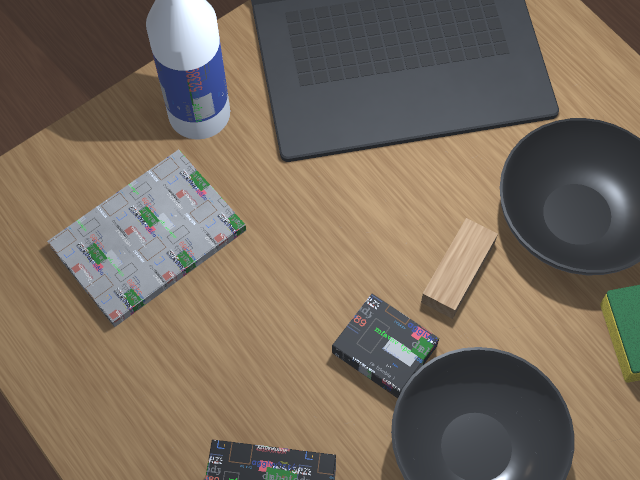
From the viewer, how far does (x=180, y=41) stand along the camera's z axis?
3.925ft

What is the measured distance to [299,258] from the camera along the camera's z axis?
130.7 cm

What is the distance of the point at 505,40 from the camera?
4.644 ft

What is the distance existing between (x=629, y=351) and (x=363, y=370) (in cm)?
28.6

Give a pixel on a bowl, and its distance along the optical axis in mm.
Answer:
(575,195), 1334 mm

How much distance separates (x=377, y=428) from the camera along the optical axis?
1.222 m

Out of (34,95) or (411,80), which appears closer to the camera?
(411,80)

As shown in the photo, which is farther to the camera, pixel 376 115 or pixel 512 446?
pixel 376 115

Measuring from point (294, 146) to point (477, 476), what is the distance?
0.440 m

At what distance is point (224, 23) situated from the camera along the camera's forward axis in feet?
4.739

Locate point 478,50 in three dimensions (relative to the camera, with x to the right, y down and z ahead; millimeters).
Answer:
(197, -235, 1410)

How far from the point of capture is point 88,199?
1341 mm

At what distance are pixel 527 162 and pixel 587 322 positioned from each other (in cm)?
20.0

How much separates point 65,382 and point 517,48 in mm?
677

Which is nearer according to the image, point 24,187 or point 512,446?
point 512,446

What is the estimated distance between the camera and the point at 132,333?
1270mm

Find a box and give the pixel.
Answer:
(384, 345)

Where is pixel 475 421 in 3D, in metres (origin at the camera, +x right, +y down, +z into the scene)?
(0.167, 0.195, 1.221)

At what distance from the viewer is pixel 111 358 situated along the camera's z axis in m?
1.258
